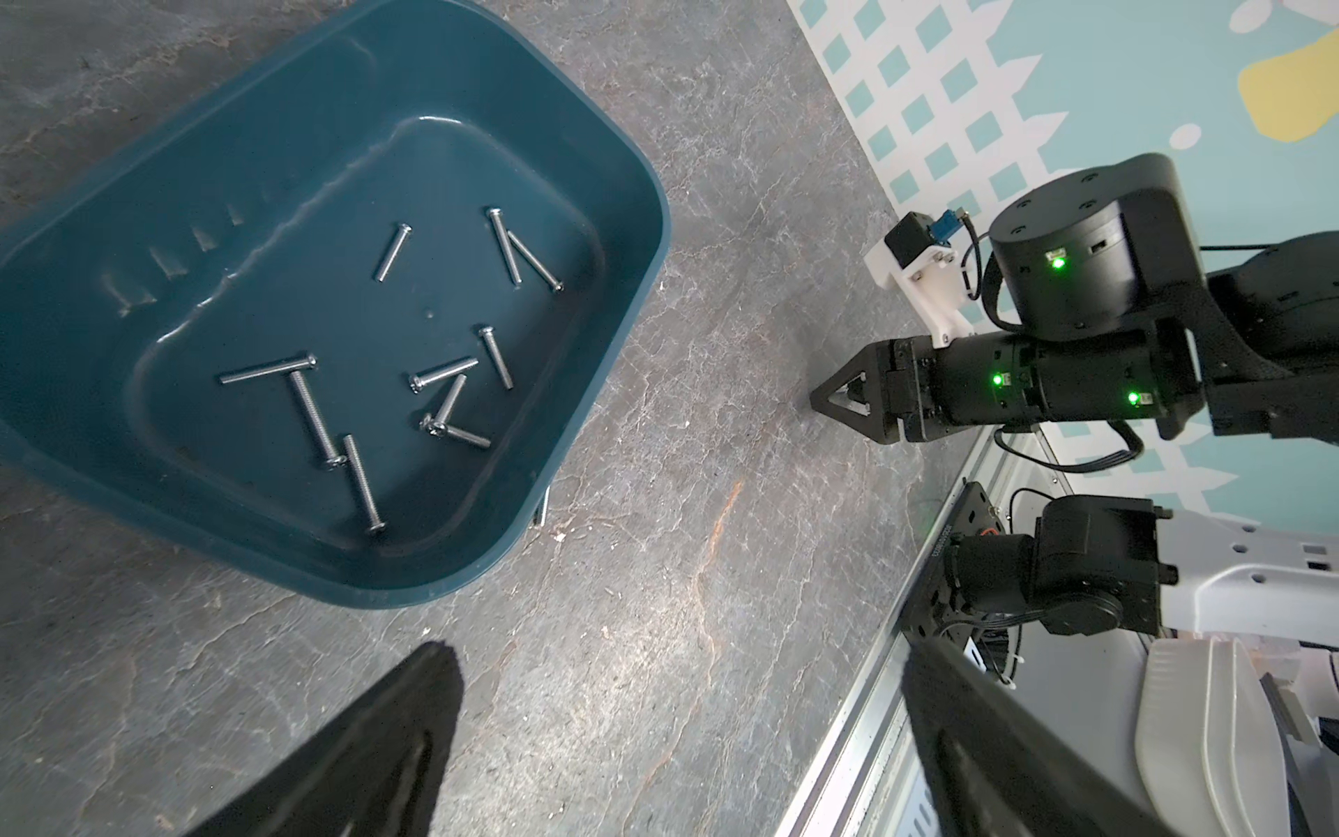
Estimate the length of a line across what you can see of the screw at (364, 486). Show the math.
Physical size ~ 4.3 cm
Opposite edges: (351, 435), (377, 532)
Size in the image = sqrt((377 - 351)**2 + (532 - 435)**2) = 100 px
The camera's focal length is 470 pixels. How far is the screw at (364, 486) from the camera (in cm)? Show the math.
Depth = focal length * physical size / size in the image = 470 * 4.3 / 100 = 20.2 cm
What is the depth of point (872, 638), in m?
0.366
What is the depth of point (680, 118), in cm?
38.8
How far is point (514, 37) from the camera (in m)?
0.234
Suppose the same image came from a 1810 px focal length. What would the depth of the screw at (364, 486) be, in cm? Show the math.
Depth = focal length * physical size / size in the image = 1810 * 4.3 / 100 = 77.8 cm
